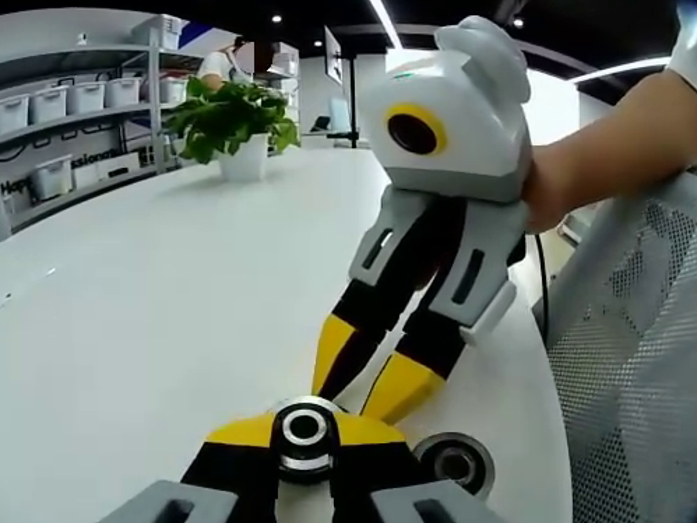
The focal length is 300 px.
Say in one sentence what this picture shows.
A hand-held gripper and the camera's own gripper come together around a round metal part on a white table in a bright indoor workspace.
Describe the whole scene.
Two grippers with yellow and black fingertips meet over a white table, where one holds a ring-shaped metal part and a similar part lies nearby. A person's arm reaches in from the right to hold the white and grey gripper. Behind them are a leafy potted plant, shelves of white bins and another person in the background.
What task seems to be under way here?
Round metal parts that look like bearings are being picked up or handled with grippers.
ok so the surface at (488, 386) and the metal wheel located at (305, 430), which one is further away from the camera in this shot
the surface at (488, 386)
